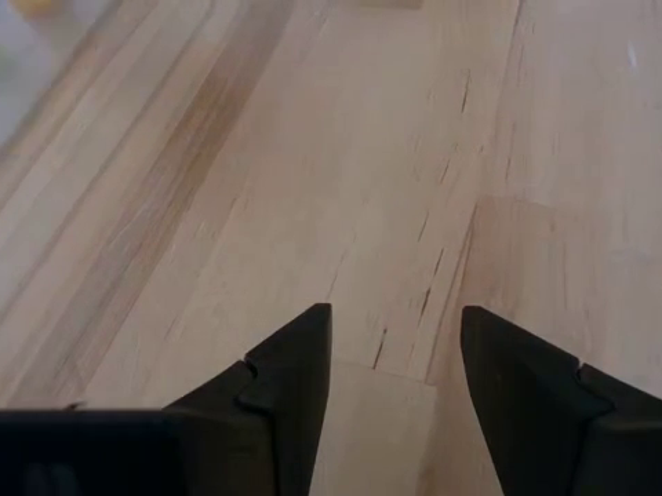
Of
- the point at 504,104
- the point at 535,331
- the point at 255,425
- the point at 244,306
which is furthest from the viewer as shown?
the point at 504,104

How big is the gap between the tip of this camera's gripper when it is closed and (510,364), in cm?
3.5

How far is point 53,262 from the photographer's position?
187mm

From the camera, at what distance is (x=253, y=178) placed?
0.622 ft

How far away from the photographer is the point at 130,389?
154mm

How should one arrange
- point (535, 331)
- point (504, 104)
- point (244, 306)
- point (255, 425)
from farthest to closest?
point (504, 104), point (244, 306), point (535, 331), point (255, 425)

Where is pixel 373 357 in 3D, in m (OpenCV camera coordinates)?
(0.014, 0.036, 0.144)

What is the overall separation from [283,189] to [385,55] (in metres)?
0.086

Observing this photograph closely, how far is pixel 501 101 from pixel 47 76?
234 millimetres

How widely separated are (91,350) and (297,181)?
9.8 cm

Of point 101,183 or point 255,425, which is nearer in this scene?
point 255,425

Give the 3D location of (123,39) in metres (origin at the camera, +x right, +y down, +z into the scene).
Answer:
(-0.114, -0.115, 0.255)

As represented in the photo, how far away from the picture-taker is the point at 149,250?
0.594ft

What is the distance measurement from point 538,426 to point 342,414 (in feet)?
0.260

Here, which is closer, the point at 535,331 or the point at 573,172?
the point at 535,331

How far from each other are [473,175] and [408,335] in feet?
0.226

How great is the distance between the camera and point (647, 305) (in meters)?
0.136

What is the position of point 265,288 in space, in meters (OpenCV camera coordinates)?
(-0.023, 0.015, 0.163)

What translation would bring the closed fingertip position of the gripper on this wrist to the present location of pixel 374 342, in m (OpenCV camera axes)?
(-0.004, 0.011, 0.038)

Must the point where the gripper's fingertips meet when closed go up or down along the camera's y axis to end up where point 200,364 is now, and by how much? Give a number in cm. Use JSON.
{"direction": "down", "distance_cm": 1.9}

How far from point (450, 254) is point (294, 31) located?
150mm

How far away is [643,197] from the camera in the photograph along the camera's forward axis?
0.503 feet

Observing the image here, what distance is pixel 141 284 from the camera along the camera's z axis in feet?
0.570

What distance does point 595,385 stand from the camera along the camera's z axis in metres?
0.064

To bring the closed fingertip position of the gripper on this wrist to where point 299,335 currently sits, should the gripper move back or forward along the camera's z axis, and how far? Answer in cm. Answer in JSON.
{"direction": "back", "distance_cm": 2.2}

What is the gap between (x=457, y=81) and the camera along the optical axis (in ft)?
0.642
